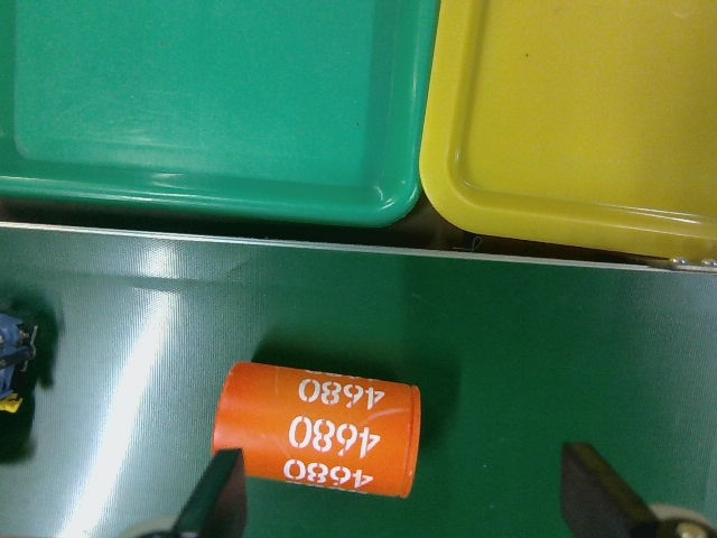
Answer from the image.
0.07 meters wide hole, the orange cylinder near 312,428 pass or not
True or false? True
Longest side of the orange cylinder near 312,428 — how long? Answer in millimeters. Estimated 79 millimeters.
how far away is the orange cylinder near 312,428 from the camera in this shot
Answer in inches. The depth is 7.9 inches.
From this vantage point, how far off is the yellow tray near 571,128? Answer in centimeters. 28.8 centimeters, roughly.
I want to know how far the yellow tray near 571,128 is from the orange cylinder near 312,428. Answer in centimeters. The distance is about 21.3 centimeters.
